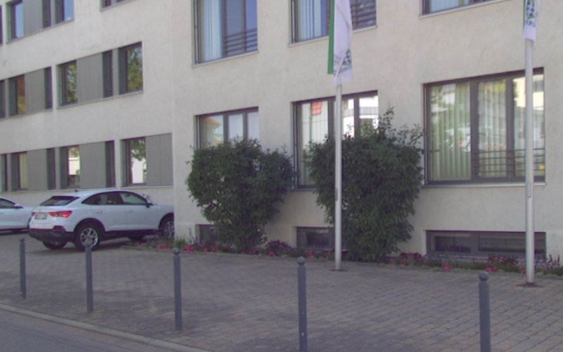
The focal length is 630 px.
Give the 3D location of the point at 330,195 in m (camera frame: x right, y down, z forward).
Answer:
(0.91, 0.35, 11.53)

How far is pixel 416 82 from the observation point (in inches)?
488

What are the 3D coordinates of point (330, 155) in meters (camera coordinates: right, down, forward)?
(0.90, -0.34, 11.47)

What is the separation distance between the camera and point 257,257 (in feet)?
43.2

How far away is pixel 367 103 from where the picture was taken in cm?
1375

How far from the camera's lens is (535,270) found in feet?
32.3

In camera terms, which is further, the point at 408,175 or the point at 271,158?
the point at 271,158

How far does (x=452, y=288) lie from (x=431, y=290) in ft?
1.14

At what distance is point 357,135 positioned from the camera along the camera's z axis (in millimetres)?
12419

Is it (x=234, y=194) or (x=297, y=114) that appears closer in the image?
(x=234, y=194)

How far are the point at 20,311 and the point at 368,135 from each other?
7.92 metres

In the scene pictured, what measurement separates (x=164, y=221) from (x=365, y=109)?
7.26 metres

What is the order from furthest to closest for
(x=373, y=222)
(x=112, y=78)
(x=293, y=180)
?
1. (x=112, y=78)
2. (x=293, y=180)
3. (x=373, y=222)

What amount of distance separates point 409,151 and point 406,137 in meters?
0.30

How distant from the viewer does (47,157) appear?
26.8 metres

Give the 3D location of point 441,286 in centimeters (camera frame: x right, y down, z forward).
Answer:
(237, 158, 925)

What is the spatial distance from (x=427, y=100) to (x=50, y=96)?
19.3 meters

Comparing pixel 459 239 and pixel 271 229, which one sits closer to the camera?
pixel 459 239

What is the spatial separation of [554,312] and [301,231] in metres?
7.95

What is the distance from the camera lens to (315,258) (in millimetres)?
12493

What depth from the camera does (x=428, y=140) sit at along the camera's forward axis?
1248 centimetres

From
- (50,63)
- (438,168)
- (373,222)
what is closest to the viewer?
(373,222)

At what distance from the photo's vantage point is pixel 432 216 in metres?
12.1
